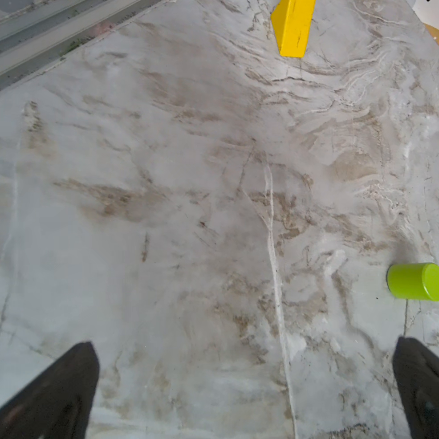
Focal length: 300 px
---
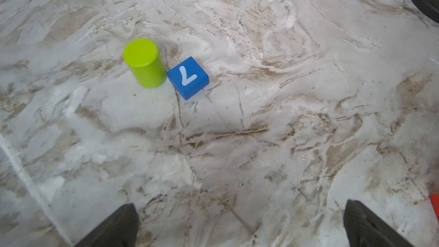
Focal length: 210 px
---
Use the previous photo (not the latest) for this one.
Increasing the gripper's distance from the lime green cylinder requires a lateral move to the left.
